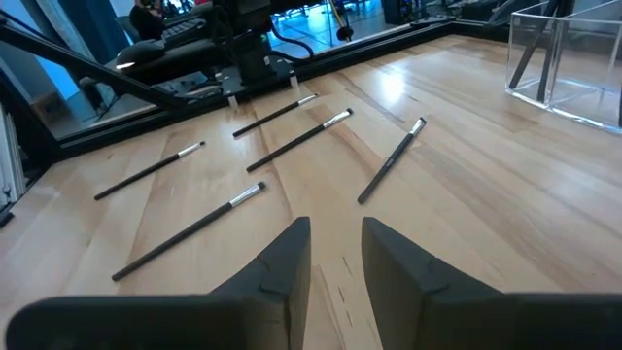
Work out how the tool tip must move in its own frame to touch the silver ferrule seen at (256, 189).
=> 5.9 centimetres to the left; 5.7 centimetres down; 17.1 centimetres forward
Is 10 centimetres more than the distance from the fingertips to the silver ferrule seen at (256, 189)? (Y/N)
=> N
